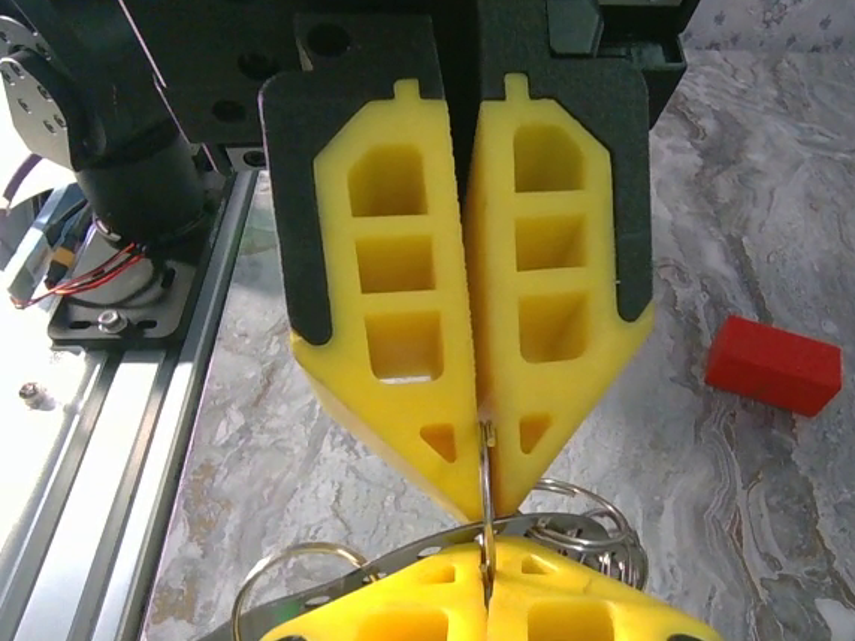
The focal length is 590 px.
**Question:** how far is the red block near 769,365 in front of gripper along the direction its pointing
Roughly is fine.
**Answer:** 0.20 meters

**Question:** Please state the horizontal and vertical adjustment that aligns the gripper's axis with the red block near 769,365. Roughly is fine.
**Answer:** right by 0.15 meters / down by 0.06 meters

